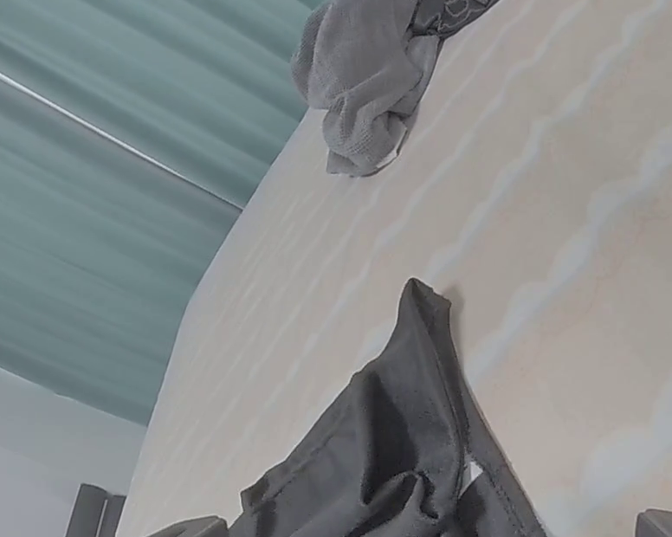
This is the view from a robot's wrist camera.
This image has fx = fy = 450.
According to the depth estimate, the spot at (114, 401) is 251 centimetres from the camera.
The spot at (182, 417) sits 74 centimetres from the camera.
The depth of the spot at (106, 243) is 194 centimetres.
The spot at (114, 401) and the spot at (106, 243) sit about 109 centimetres from each other.
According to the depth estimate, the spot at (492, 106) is 27 centimetres from the camera.
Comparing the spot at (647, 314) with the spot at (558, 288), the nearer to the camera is the spot at (647, 314).
